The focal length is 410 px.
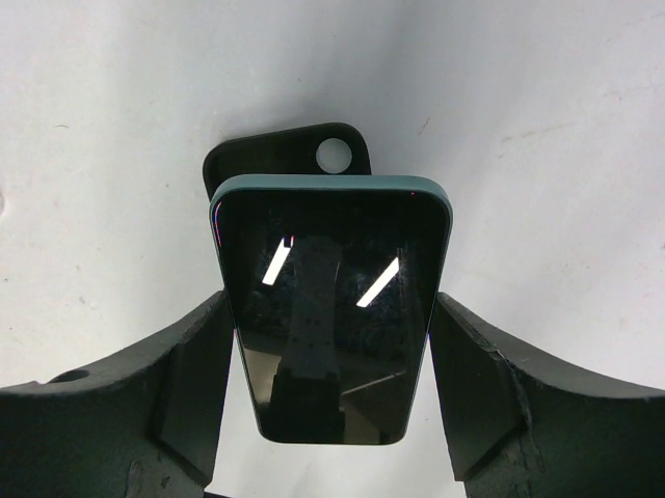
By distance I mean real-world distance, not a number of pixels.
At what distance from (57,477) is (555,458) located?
7.5 cm

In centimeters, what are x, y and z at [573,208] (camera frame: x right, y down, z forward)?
(11.8, -2.2, 20.1)

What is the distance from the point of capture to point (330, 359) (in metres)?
0.154

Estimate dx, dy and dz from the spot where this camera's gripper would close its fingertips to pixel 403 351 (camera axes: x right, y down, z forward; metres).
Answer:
(0.026, 0.020, 0.001)

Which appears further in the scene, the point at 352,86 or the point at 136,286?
the point at 136,286

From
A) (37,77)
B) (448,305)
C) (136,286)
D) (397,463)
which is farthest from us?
(397,463)

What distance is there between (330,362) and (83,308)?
15.7cm

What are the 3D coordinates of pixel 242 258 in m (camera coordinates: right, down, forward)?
(-0.030, 0.002, 0.129)

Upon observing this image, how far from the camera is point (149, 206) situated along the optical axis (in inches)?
7.86

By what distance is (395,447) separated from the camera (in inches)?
10.79

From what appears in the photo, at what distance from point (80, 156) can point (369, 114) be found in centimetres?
13.6

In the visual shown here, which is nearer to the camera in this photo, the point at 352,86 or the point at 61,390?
the point at 61,390

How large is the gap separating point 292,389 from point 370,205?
0.087m

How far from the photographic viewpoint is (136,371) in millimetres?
76

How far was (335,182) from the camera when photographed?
0.118 m

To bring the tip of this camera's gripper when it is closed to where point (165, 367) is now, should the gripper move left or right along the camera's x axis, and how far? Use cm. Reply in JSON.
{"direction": "left", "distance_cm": 3.5}

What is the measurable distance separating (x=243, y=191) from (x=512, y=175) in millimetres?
137

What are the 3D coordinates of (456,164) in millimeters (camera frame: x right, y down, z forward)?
(56, -41, 192)

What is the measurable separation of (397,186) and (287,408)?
107 millimetres

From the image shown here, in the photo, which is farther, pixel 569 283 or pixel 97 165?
pixel 569 283

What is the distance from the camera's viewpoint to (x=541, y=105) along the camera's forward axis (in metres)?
0.180

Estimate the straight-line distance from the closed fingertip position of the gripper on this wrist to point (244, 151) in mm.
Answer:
82

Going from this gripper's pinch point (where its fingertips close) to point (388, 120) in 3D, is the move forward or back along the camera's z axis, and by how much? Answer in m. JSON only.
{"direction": "forward", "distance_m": 0.034}

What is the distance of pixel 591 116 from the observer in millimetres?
182

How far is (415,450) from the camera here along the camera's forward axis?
275 millimetres

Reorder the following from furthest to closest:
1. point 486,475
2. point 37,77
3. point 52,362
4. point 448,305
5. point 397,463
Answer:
point 397,463 > point 52,362 > point 37,77 > point 448,305 > point 486,475

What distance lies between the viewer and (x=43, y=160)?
18.9 centimetres
